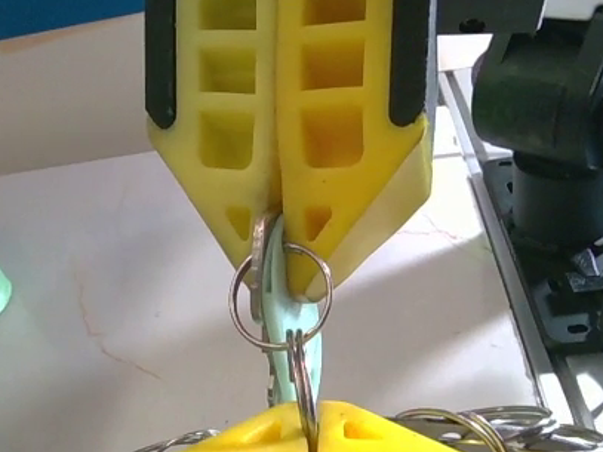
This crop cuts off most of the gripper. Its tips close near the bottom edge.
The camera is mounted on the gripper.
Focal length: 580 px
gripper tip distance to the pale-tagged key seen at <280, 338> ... 1.7 centimeters.
